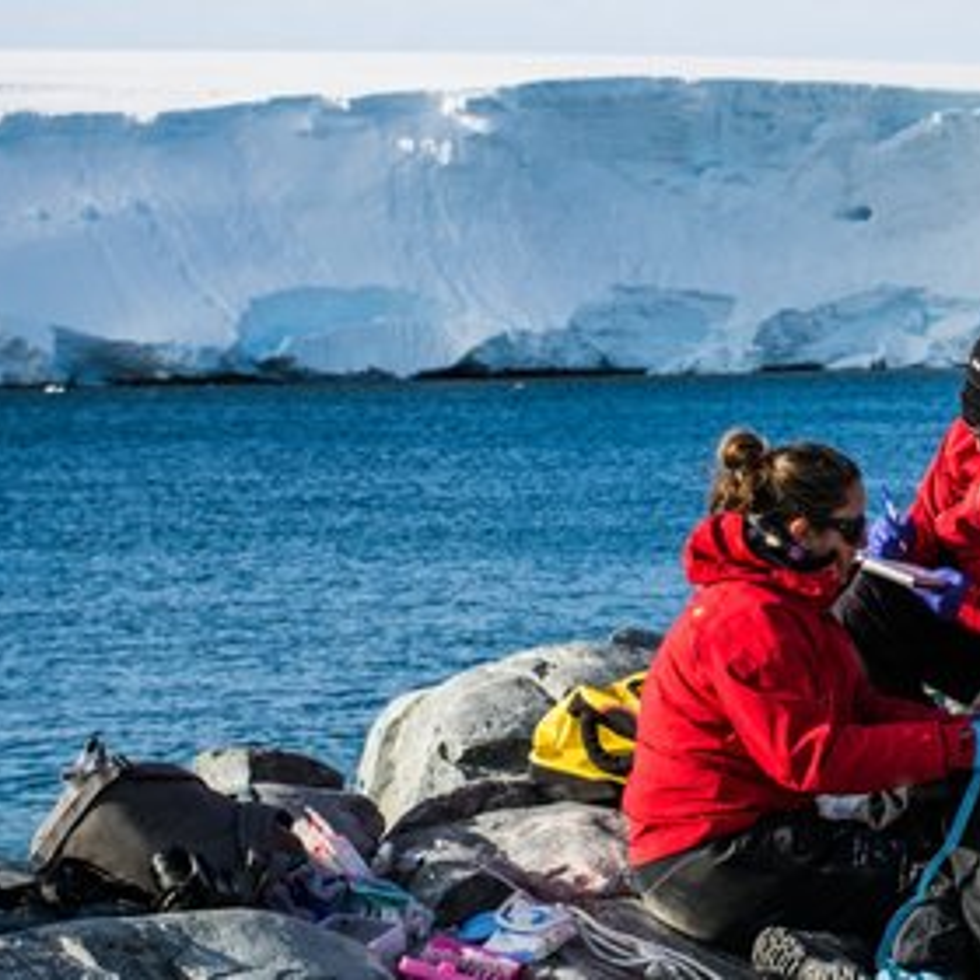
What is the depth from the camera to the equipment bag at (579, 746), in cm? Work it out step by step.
Opposite edges: (587, 684), (588, 803)
Physical size across the line of sight ≈ 27.8 cm
Apparent size = √((588 - 587)² + (803 - 684)²) = 119 px
Focal length ≈ 2580 px
Distance = focal length · physical size / apparent size = 2580 · 27.8 / 119 = 602.7 cm
